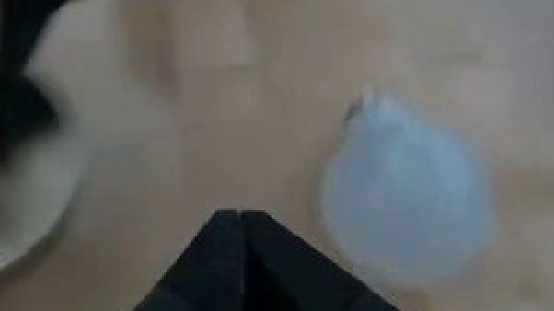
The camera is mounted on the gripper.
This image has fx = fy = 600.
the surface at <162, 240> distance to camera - 9.9 inches.
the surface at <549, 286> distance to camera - 9.7 inches.
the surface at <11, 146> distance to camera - 8.7 inches.
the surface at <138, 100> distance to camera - 12.5 inches.
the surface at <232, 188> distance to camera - 10.8 inches.
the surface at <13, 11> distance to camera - 7.7 inches.
